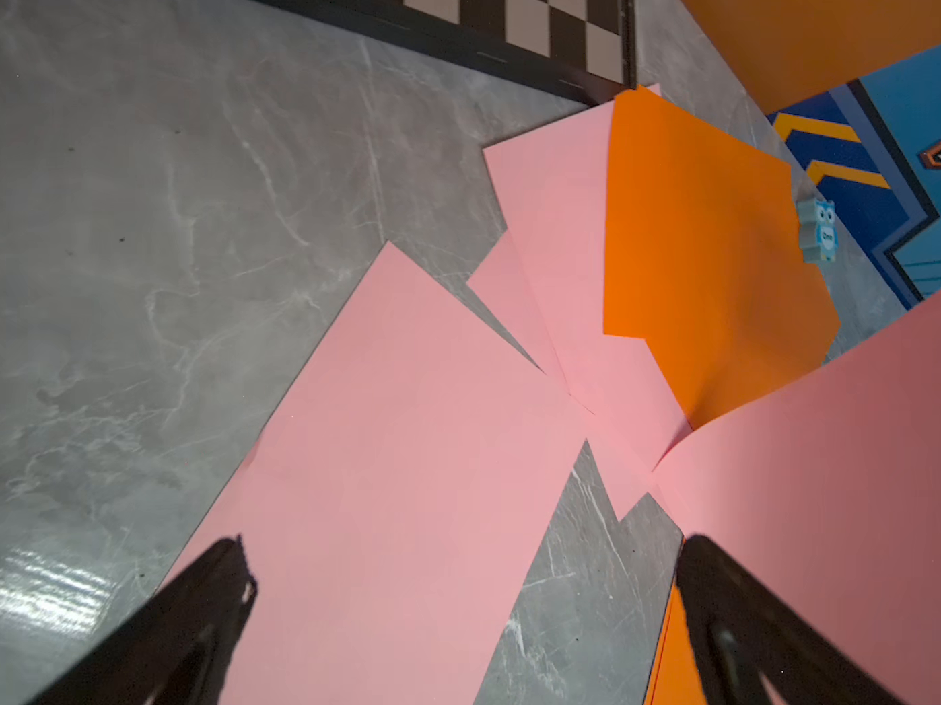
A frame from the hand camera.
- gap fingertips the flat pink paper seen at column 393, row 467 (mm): 195
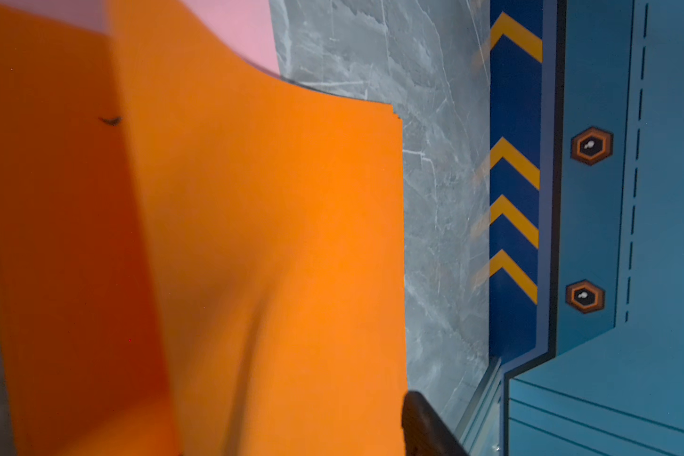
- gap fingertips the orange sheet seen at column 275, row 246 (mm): 72
